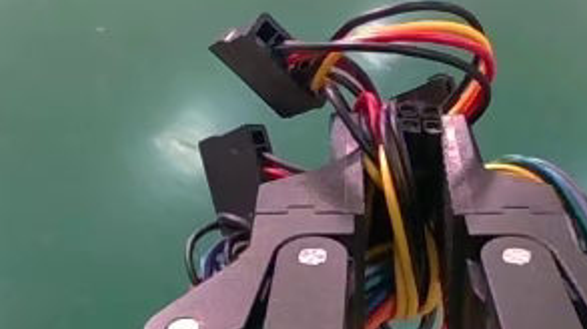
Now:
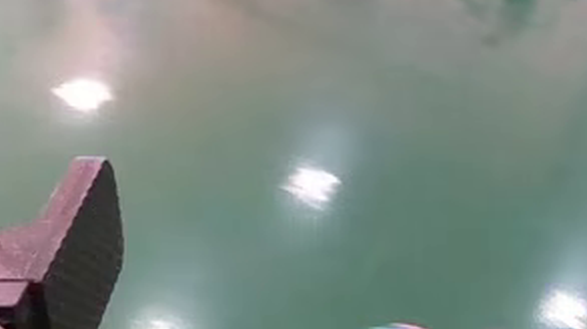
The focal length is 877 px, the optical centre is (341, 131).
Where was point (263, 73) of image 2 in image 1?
out of view
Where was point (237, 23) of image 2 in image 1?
out of view
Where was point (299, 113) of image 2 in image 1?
out of view
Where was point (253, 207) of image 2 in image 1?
hidden
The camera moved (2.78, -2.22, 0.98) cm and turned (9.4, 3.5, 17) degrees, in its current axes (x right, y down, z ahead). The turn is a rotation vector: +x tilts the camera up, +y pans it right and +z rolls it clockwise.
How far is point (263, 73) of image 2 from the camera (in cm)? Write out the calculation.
Same point in image 1: out of view, so can't triangulate
Estimated depth ≈ 275.0 cm
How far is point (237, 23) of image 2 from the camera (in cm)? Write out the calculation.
Same point in image 1: out of view, so can't triangulate
Estimated depth ≈ 306.5 cm
